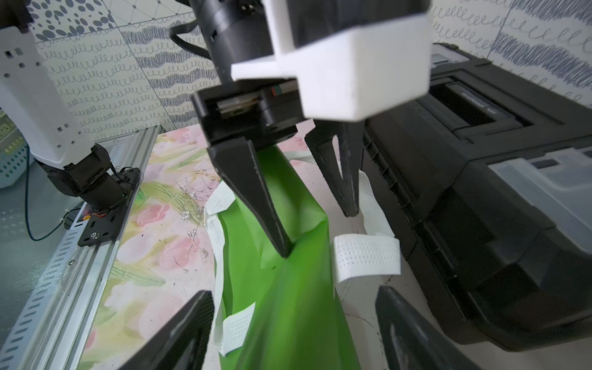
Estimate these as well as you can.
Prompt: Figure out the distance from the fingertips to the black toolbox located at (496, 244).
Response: 16.5 cm

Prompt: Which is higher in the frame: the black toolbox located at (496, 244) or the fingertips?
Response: the black toolbox located at (496, 244)

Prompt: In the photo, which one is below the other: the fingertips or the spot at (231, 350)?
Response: the spot at (231, 350)

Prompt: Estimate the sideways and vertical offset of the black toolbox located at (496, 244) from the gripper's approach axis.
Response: 15.3 cm to the right and 2.2 cm down

